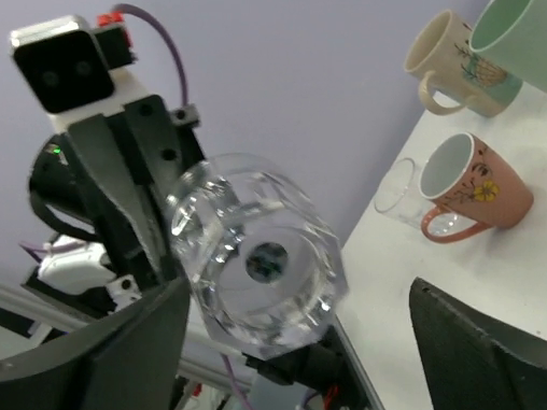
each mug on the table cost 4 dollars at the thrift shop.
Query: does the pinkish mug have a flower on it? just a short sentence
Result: yes, it has a yellow flower on its side.
Query: Can you measure the spot at pixel [79, 60] to the salmon-pink mug located at [473, 182] (cm)?
Result: 34.8 centimetres
Query: Which one is closer up, the spot at pixel [313, 0] or the spot at pixel [537, 276]?
Result: The spot at pixel [537, 276]
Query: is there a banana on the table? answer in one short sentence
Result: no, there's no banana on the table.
Query: What depth would a depth sensor at the camera report for the spot at pixel [197, 295] (cm)?
Result: 12.6 centimetres
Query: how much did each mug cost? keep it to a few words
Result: 4 dollars each
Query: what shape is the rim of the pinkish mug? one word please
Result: round
Query: So which is further, the spot at pixel [275, 254] or the salmon-pink mug located at [473, 182]?
Result: The salmon-pink mug located at [473, 182]
